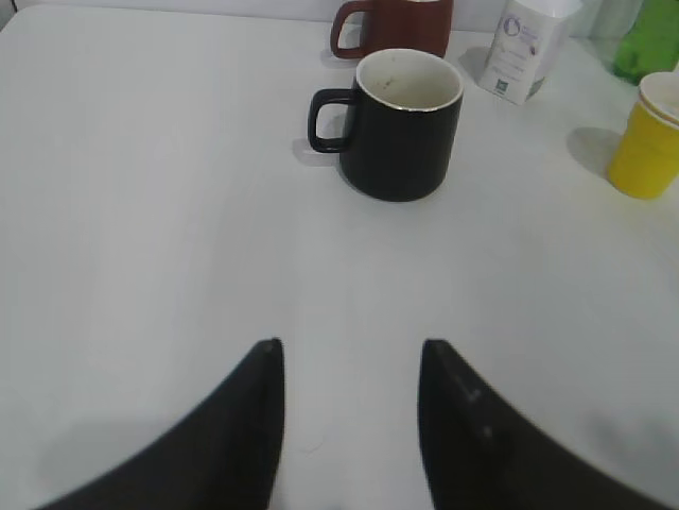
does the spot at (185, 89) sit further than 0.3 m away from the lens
Yes.
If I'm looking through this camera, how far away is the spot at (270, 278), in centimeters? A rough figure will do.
Depth: 36 cm.
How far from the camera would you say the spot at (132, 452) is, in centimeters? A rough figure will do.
About 27 cm.
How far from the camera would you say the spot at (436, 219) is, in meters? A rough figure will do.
The depth is 0.41 m.
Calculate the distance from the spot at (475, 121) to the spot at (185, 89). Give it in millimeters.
Looks like 276 mm.
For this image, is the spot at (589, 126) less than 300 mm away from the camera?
No.
